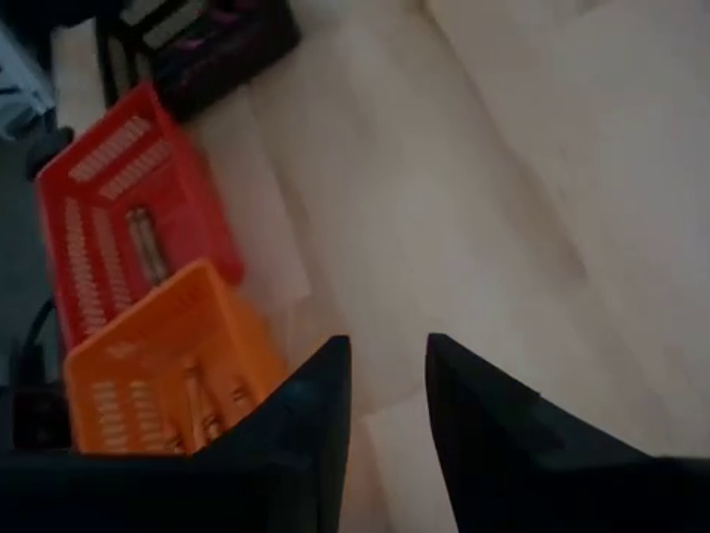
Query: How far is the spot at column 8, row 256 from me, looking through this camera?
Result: 172.8 cm from the camera.
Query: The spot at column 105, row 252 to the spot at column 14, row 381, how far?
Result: About 10.4 cm apart.
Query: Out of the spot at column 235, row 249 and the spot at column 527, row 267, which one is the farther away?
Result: That would be the spot at column 235, row 249.
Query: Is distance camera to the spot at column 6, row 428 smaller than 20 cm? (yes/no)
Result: No.
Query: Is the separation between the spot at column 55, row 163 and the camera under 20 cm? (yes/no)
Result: No.
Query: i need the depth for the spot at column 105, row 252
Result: Approximately 34.7 cm.
